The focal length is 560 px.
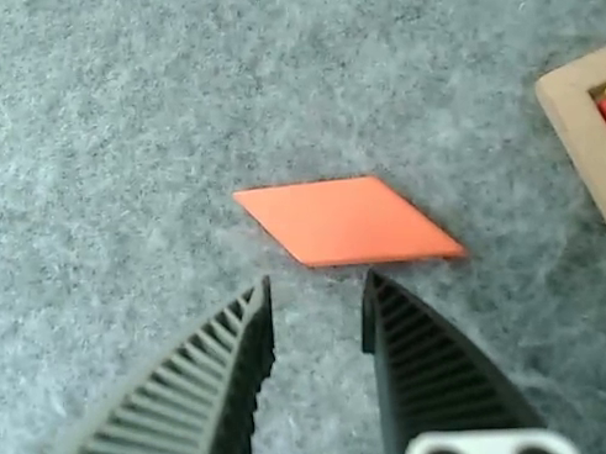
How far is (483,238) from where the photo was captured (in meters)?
0.151

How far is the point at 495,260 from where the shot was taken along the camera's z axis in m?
0.149

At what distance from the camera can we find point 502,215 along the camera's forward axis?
0.151m

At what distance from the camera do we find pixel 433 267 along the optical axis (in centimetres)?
15.4

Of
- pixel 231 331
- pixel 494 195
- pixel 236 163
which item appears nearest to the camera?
pixel 231 331

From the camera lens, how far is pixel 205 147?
0.190 metres

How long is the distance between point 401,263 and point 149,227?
8.7 cm

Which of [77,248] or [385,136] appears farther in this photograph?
[77,248]

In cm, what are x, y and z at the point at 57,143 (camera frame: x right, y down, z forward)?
(-9.3, -3.2, 21.6)

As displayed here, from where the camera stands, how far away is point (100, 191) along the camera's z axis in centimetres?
20.2

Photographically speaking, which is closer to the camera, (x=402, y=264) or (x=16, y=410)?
(x=402, y=264)

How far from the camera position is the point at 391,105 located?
0.554 feet

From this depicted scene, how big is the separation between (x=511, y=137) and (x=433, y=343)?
0.078 m

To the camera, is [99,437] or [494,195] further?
[494,195]

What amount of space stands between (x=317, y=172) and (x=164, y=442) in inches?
4.11

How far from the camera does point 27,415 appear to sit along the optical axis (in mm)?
191

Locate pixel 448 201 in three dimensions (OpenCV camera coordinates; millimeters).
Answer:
(42, -7, 157)

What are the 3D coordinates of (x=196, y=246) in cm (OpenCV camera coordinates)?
(-3.4, 0.6, 18.3)

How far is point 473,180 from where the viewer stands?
15.6 cm

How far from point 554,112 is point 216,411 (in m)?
0.116

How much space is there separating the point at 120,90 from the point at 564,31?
154mm

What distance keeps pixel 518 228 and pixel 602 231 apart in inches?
0.80

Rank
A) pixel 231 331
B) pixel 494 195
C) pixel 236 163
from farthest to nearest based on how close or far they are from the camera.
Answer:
pixel 236 163
pixel 494 195
pixel 231 331
